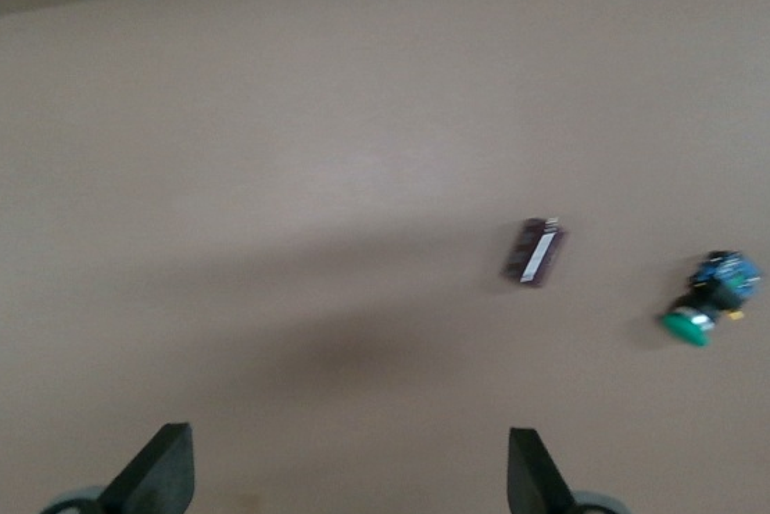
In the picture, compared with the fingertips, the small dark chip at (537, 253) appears higher.
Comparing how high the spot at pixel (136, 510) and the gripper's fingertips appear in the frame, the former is lower.
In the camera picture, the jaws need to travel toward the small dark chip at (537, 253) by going up.
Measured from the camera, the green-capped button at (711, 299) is 43.4 cm away.
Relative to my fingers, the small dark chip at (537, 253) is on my right.
